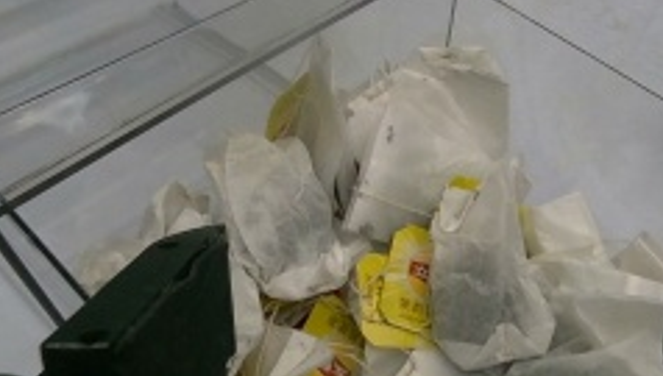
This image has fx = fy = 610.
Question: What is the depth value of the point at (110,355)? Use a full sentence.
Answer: Looking through the camera, the point at (110,355) is about 2.6 in away.

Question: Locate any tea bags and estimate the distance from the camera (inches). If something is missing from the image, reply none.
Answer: (413,313), 6.6 in

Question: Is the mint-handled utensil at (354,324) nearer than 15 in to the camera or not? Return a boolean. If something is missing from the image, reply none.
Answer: none

